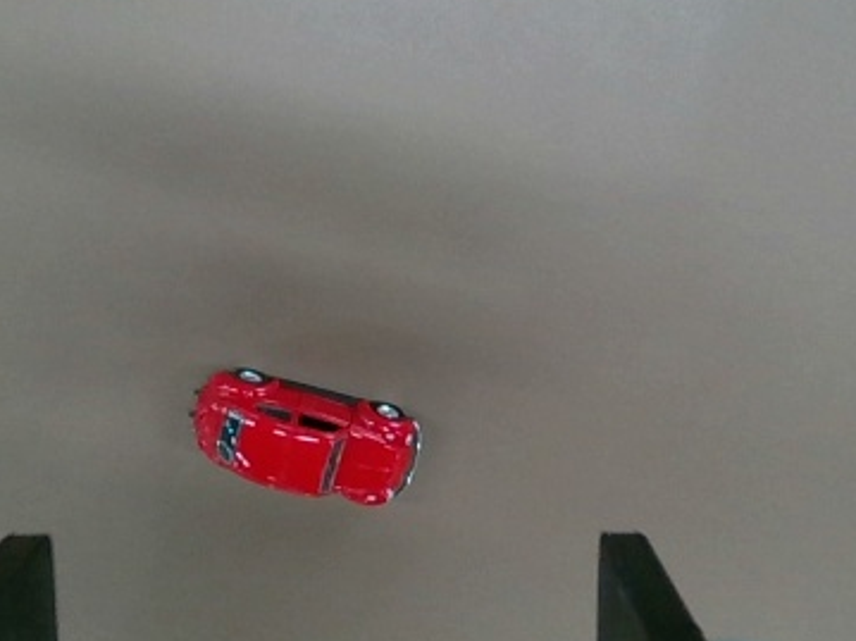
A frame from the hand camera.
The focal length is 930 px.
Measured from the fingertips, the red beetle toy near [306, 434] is 20.8 cm away.
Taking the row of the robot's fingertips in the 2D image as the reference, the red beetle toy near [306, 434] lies above it.
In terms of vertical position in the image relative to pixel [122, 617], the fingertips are further up.
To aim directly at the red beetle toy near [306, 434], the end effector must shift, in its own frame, down.
